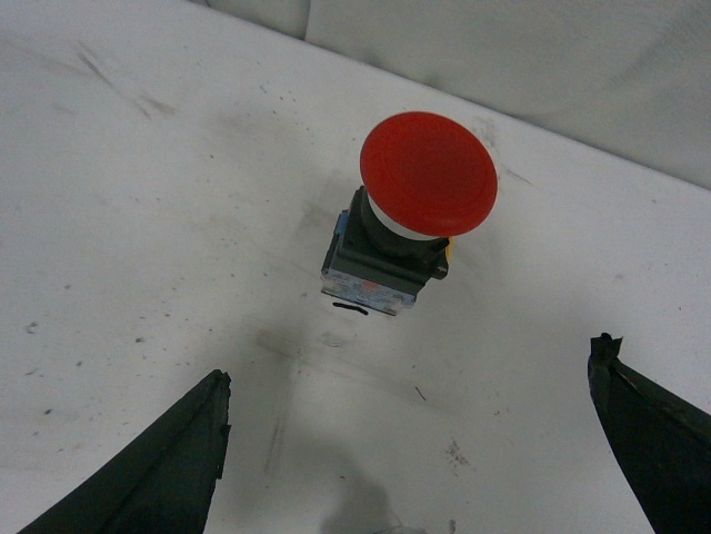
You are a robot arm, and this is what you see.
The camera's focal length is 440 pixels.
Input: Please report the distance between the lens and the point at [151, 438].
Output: ~0.076m
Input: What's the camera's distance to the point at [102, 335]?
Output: ~0.151m
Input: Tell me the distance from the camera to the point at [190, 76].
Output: ~0.203m
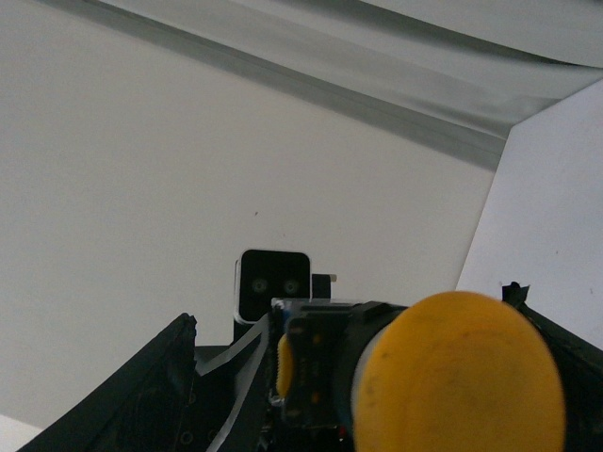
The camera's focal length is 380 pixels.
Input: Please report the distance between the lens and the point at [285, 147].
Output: ~0.716m
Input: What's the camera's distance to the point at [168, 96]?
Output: ~0.711m
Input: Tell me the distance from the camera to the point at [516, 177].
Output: ~0.635m
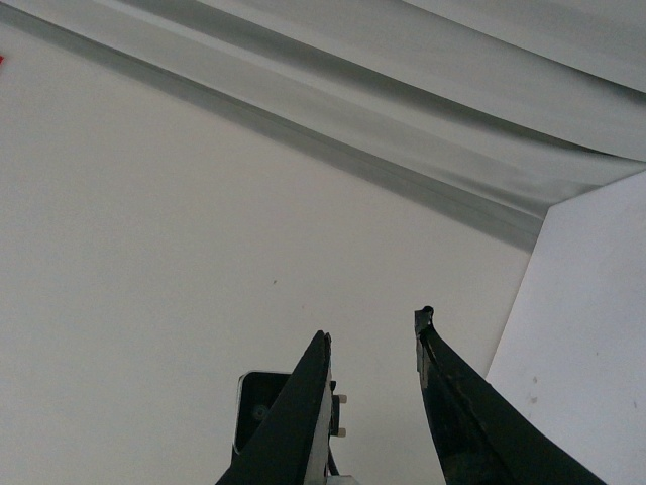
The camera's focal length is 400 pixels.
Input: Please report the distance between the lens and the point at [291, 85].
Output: ~0.590m
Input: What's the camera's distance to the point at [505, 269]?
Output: ~0.724m
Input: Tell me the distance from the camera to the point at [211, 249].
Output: ~0.718m
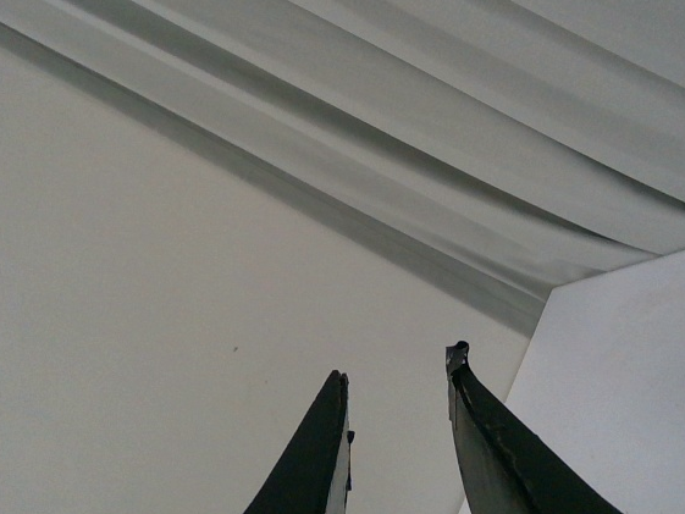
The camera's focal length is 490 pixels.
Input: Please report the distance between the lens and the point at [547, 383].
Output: ~0.664m
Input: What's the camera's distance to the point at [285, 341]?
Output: ~0.734m
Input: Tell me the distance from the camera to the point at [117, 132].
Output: ~0.757m
